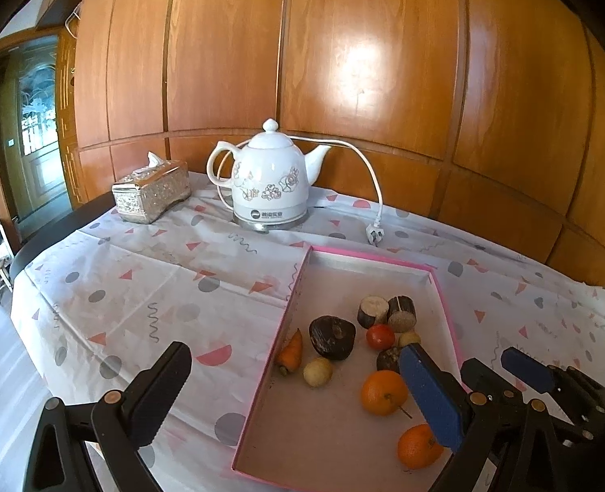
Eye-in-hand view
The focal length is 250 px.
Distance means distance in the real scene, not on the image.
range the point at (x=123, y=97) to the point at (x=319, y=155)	766 millimetres
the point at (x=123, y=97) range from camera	592 millimetres
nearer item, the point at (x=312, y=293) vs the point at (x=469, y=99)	the point at (x=312, y=293)
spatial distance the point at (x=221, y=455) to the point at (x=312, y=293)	213 millimetres
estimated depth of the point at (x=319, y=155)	437 millimetres
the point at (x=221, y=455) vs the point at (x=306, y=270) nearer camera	the point at (x=221, y=455)
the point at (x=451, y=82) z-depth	357 millimetres
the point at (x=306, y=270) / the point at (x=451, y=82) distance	473 millimetres
